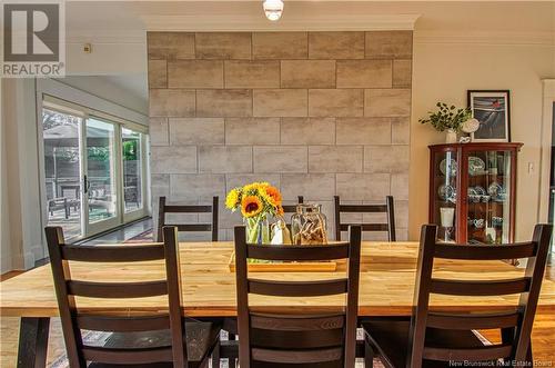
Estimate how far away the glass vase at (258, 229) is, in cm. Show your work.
Edges: (258, 216), (258, 243)
Actual size ≈ 13.4 cm
Size in the image = 243 − 216 = 27 px
Focal length ≈ 340 px
Distance = focal length × actual size ÷ size in the image = 340 × 13.4 ÷ 27 = 168.7 cm
